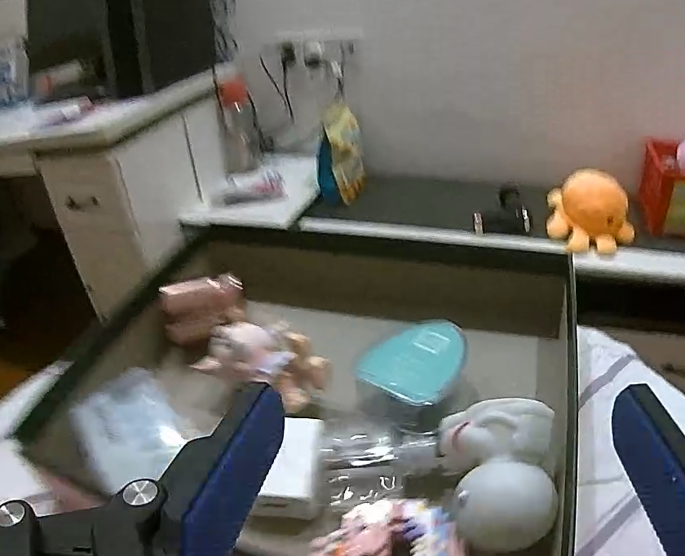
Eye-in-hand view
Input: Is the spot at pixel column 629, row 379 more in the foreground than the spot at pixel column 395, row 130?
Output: Yes
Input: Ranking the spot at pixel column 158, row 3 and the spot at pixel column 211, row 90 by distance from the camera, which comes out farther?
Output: spot at pixel column 211, row 90
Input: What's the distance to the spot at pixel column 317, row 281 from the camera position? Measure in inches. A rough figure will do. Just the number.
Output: 14
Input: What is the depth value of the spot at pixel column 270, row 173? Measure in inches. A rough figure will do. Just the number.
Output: 50
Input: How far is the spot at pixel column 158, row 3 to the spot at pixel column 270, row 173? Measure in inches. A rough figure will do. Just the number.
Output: 21
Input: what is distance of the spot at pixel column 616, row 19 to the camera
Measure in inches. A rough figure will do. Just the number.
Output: 35
